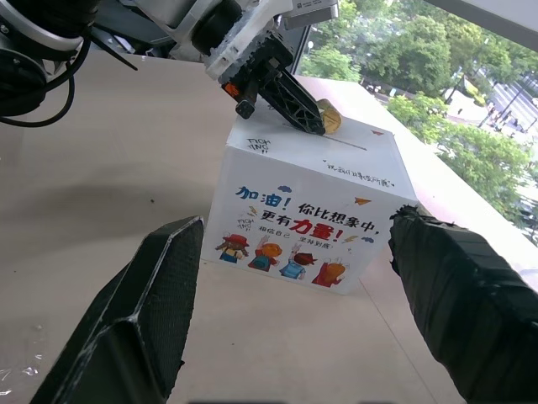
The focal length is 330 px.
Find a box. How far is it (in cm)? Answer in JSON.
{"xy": [305, 204], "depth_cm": 30.6}
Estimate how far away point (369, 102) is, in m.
0.848
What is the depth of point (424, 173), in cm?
65.1
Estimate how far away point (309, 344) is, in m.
0.328
